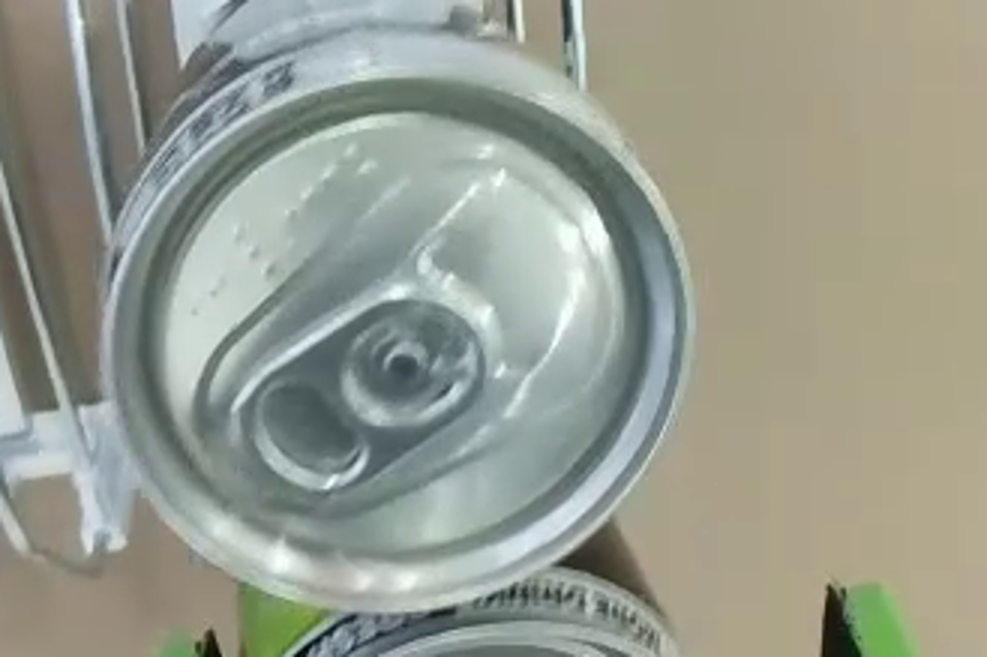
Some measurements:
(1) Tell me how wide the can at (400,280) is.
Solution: 5.6 cm
